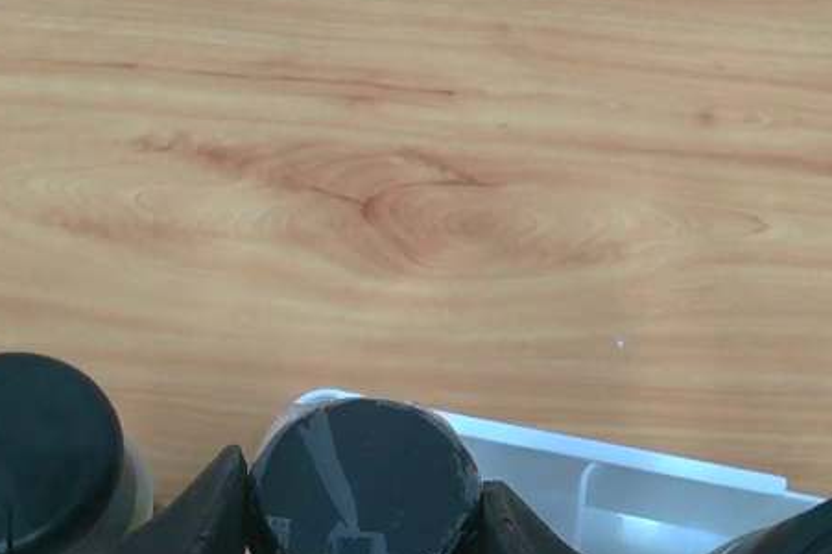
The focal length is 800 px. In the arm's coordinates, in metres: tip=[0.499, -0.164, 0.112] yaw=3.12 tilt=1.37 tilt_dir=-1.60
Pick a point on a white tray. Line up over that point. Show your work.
White tray: at (642, 506)
Spot straight below the gripper: (384, 492)
Error right in the image ≈ 0.080 m
Error up in the image ≈ 0.030 m
Image right, in the arm's axes = (cos(yaw), sin(yaw)) = (cos(3.12), sin(3.12)) = (-1.000, 0.022)
Image up, in the arm's axes = (-sin(yaw), cos(yaw)) = (-0.022, -1.000)
Move = error right × image right + error up × image up = 0.080 × (-1.000, 0.022) + 0.030 × (-0.022, -1.000) = (-0.081, -0.028) m
Target = tip + move = (0.499, -0.164) + (-0.081, -0.028) = (0.418, -0.192) m
Length of the move = √((-0.081)² + (-0.028)²) = 0.086 m
Lined up to begin with (within 0.02 m)? 0.086 ≥ 0.02, so no
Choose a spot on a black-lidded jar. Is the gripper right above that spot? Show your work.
Black-lidded jar: at (366, 486)
Spot straight below the gripper: (384, 492)
Error right in the image ≈ -0.004 m
Error up in the image ≈ -0.005 m
Image right, in the arm's axes = (cos(yaw), sin(yaw)) = (cos(3.12), sin(3.12)) = (-1.000, 0.022)
Image up, in the arm's axes = (-sin(yaw), cos(yaw)) = (-0.022, -1.000)
Move = error right × image right + error up × image up = -0.004 × (-1.000, 0.022) + (-0.005) × (-0.022, -1.000) = (0.004, 0.005) m
Target = tip + move = (0.499, -0.164) + (0.004, 0.005) = (0.503, -0.159) m
Length of the move = √(0.004² + 0.005²) = 0.006 m
Lined up (within 0.02 m)? 0.006 < 0.02, so yes
